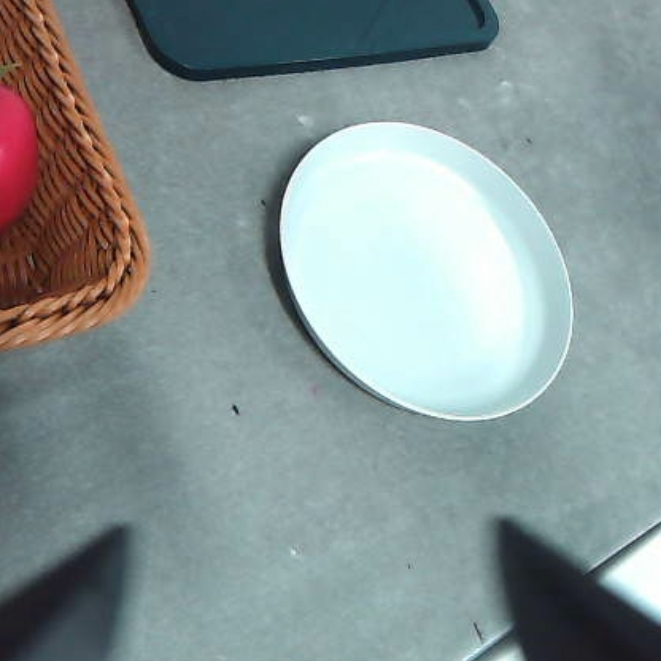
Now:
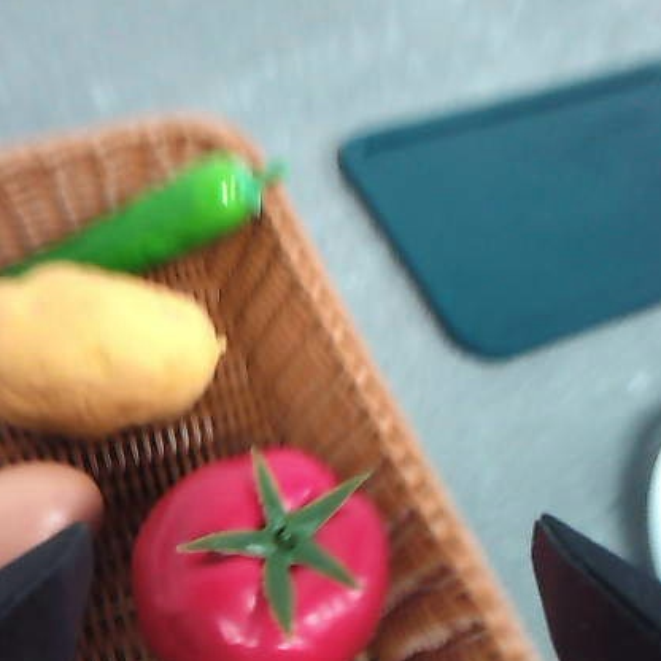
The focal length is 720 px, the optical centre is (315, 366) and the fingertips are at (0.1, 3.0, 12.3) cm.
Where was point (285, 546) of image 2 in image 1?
out of view
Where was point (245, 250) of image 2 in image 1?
out of view
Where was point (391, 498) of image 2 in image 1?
[52, 118]
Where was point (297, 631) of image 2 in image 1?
out of view
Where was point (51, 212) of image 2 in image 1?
out of view
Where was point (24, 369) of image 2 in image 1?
out of view
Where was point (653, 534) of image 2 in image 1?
[283, 222]
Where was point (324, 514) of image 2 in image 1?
out of view
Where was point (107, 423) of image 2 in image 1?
out of view
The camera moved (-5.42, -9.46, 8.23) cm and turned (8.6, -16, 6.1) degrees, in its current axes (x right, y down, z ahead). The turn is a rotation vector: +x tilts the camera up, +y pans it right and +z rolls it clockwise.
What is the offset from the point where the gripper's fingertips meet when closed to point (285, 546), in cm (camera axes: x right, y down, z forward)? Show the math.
Match in image 1: out of view, so can't triangulate
Depth by eye ≈ 21.3 cm
Right of the camera = (x - centre x) × depth / focal length = (285 - 315) × 21.3 / 720 = -0.9 cm
Down from the camera = (y - centre y) × depth / focal length = (546 - 366) × 21.3 / 720 = 5.3 cm
Offset = (right, down, depth) - fingertips = (-0.9, 5.3, 21.3) - (0.1, 3.0, 12.3) = (-1.0, 2.3, 9.0) cm
Between the fingers? no
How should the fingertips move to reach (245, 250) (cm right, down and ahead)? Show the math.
Match in image 1: out of view, so can't triangulate
Depth by eye ≈ 31.5 cm
Right of the camera = (x - centre x) × depth / focal length = (245 - 315) × 31.5 / 720 = -3.1 cm
Down from the camera = (y - centre y) × depth / focal length = (250 - 366) × 31.5 / 720 = -5.1 cm
Offset = (right, down, depth) - fingertips = (-3.1, -5.1, 31.5) - (0.1, 3.0, 12.3) = (-3.2, -8.1, 19.2) cm
Between the fingers? no
